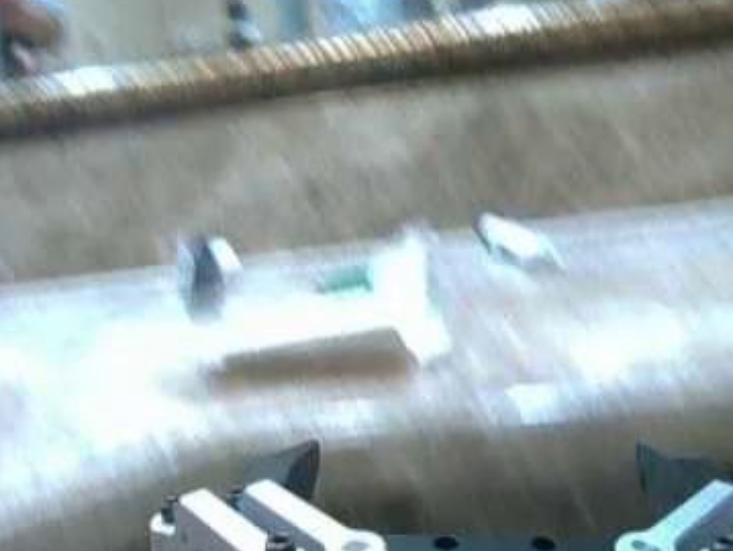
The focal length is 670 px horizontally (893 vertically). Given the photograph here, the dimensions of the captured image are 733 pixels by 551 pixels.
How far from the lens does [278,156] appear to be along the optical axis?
59.7 cm

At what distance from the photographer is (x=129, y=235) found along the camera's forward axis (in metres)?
0.64

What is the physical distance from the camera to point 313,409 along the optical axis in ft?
1.11

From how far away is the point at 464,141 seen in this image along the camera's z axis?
0.55 meters

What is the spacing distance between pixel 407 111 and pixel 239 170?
157 millimetres

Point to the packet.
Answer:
[307, 345]

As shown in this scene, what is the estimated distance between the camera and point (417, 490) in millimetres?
317

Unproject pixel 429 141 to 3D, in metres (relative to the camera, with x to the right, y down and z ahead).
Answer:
(0.055, -0.084, 0.557)

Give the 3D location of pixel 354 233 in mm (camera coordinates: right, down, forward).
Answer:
(-9, -27, 590)

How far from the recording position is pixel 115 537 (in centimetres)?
34.4

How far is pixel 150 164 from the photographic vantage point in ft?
2.05

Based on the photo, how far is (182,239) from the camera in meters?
0.63
